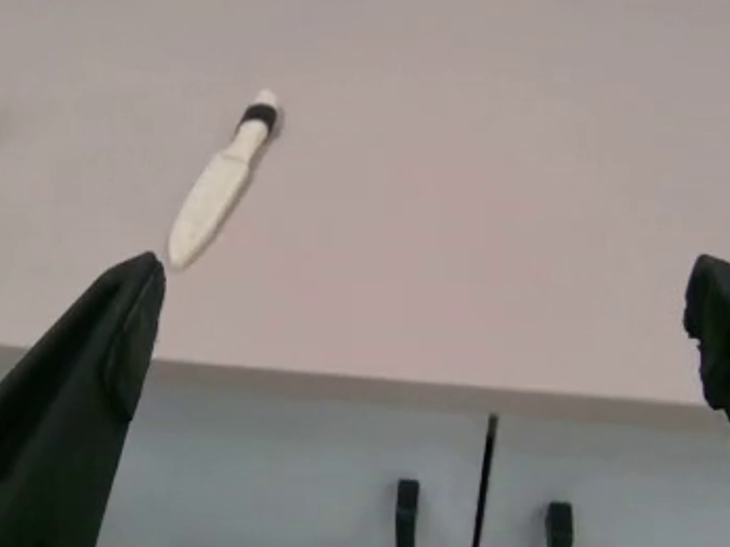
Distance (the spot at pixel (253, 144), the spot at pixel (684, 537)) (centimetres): 32.1
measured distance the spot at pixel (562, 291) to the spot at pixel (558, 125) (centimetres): 15.5
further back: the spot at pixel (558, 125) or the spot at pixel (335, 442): spot at pixel (558, 125)
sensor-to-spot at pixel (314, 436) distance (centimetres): 34.4
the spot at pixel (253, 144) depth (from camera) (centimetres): 41.0
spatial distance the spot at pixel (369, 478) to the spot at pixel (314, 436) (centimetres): 4.3
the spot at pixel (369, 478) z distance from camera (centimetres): 36.2
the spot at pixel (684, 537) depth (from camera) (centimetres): 34.6
